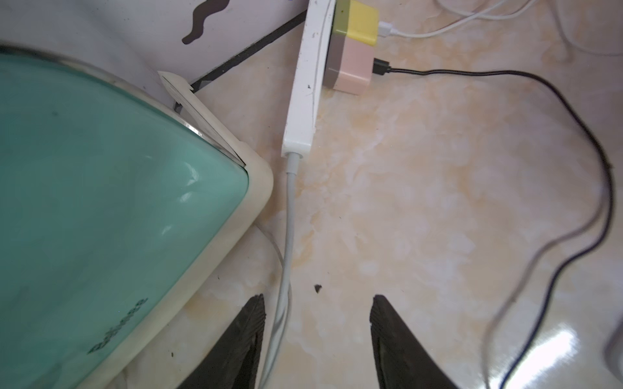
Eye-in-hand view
If the robot turns its camera a little to the right, does the mint toaster at x=101, y=202 move toward the middle of the view?
No
To slide the mint toaster at x=101, y=202 horizontally in the image until it touches the yellow adapter at x=361, y=21, which way does the mint toaster at x=101, y=202 move, right or left?
Right
If the yellow adapter at x=361, y=21 were put where the mint toaster at x=101, y=202 is and the mint toaster at x=101, y=202 where the yellow adapter at x=361, y=21 is, would the mint toaster at x=101, y=202 be moving toward the camera?
No
Which side of the gripper, from the camera's view, would an incorrect description put the yellow adapter at x=361, y=21 on, left or right?
Left
